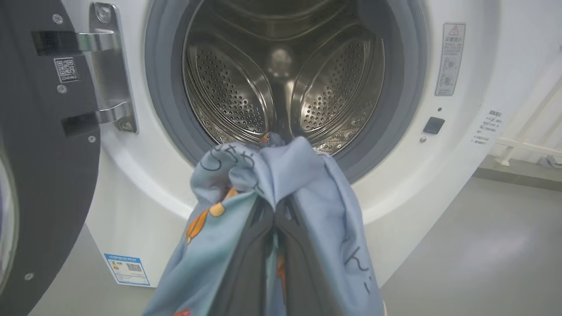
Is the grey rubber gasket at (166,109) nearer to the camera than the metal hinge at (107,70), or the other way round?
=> metal hinge
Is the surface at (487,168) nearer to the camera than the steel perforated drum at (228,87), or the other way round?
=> steel perforated drum at (228,87)
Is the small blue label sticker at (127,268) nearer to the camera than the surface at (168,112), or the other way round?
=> surface at (168,112)
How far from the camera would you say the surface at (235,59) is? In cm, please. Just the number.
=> 46.4
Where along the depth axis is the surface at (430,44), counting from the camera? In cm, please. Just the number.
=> 22.4
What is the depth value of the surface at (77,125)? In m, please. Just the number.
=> 0.189
